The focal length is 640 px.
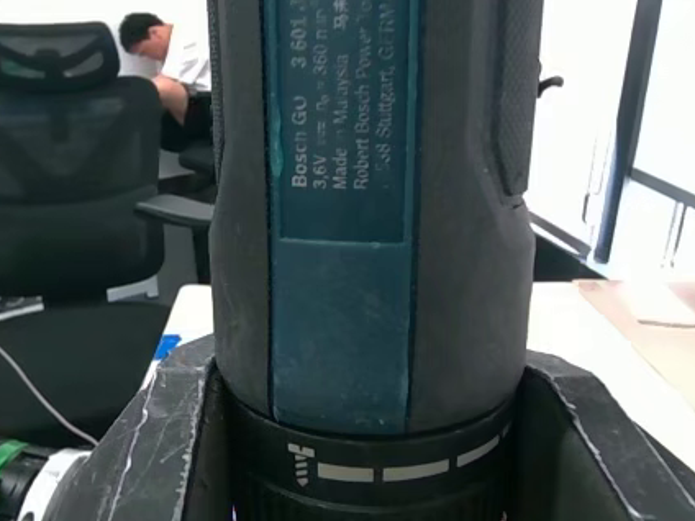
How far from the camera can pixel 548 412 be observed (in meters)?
0.074

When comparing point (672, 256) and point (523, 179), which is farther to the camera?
point (672, 256)

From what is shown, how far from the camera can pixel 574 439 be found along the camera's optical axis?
0.067 metres

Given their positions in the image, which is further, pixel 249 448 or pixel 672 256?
pixel 672 256

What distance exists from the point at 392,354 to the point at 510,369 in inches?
0.64

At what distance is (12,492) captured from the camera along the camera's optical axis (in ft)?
0.757

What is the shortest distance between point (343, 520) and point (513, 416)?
2.5 centimetres

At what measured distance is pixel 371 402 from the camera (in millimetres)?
67

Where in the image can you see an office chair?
(56,208)

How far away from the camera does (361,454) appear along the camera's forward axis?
6.8 centimetres

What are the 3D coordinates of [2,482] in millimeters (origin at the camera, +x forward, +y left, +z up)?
(233, 130, -84)

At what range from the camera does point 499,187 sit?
6.6 cm

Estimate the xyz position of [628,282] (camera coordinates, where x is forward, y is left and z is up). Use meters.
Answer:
(0.681, -0.291, -0.024)

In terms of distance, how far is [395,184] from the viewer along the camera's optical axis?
6.2 cm

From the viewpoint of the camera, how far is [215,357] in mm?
79

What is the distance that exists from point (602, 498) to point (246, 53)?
55mm

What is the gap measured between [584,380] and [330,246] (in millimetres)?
35
